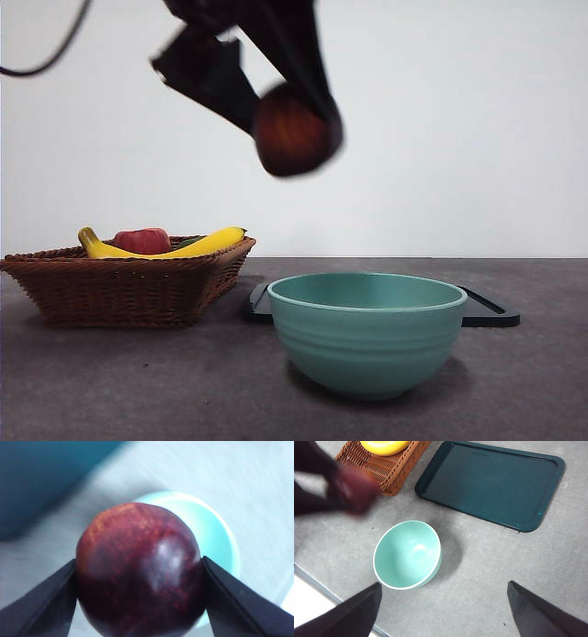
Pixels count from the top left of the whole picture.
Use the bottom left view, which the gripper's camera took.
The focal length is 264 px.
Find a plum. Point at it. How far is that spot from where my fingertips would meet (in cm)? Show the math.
Where the fingertips would meet: pixel (143, 565), depth ≈ 12.3 cm
Plum: pixel (139, 571), depth ≈ 9.4 cm
Forward = object depth - fingertip depth = 9.4 - 12.3 = -2.9 cm
Right of the fingertips ≈ -0.1 cm
Down from the fingertips ≈ -0.5 cm
Straight-line distance = √(forward² + right² + down²) = √((-2.9)² + (-0.1)² + (-0.5)²) = 2.9 cm
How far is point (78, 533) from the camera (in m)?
0.283
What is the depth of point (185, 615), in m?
0.097
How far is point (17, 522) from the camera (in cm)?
27.0
